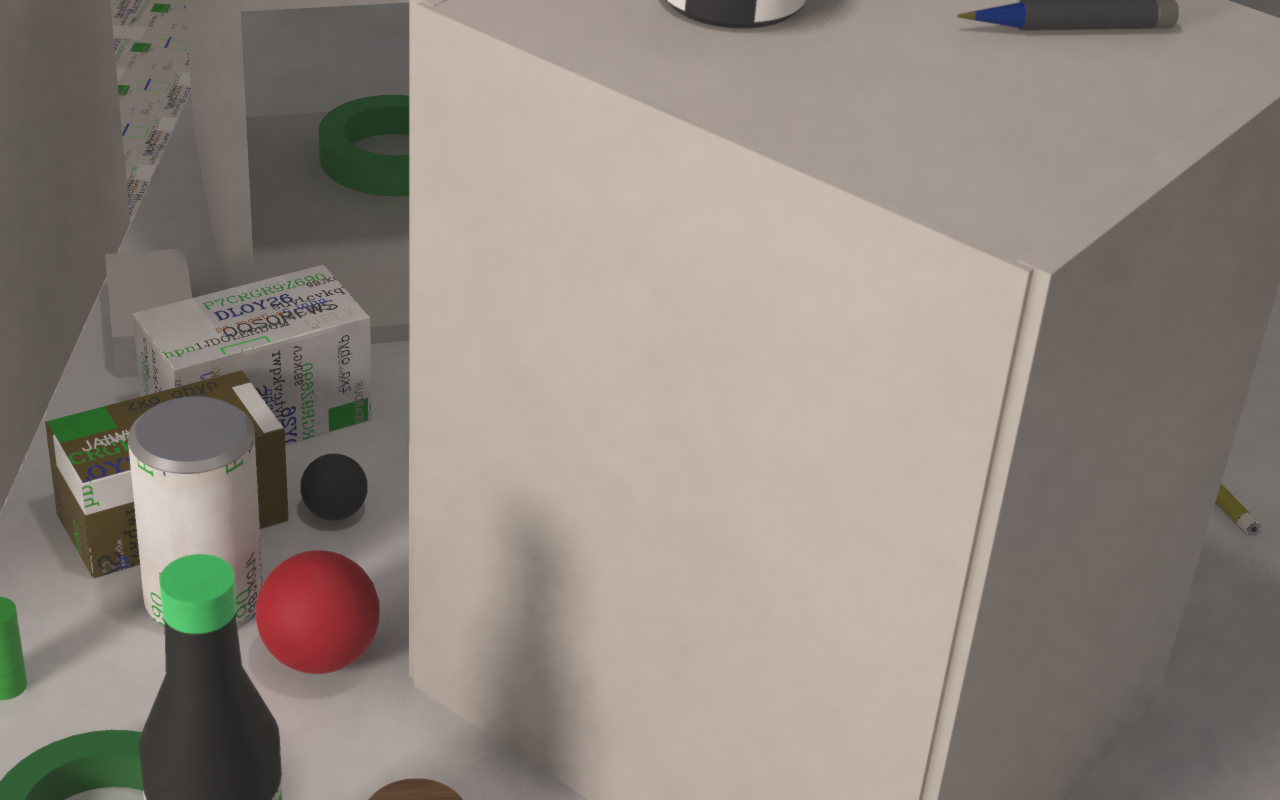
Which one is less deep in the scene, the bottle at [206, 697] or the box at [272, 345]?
The bottle.
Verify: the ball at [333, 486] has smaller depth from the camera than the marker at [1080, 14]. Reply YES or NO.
NO.
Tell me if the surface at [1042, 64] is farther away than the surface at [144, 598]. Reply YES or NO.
NO.
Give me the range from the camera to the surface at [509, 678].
Approx. 106.8cm.
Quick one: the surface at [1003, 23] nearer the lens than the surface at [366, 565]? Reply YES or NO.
YES.
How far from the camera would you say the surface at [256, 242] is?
Approx. 145.7cm.
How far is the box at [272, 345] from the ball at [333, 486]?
Approx. 9.9cm.
